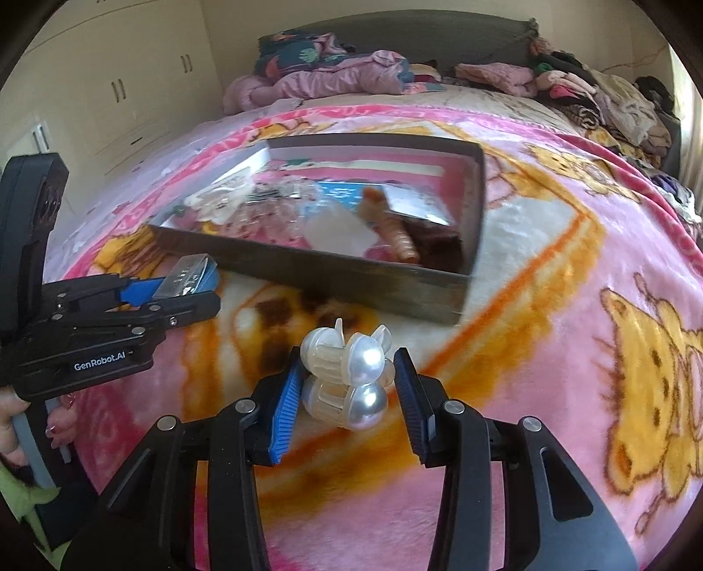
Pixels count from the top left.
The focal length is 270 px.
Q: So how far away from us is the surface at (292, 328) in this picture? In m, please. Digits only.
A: 0.159
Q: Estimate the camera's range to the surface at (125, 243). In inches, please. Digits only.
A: 11.5
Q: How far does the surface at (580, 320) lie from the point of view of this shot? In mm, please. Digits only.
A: 121
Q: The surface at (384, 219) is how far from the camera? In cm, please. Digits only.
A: 18.6
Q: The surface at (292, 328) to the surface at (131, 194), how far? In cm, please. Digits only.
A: 68.3
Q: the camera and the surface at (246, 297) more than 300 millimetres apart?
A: No.
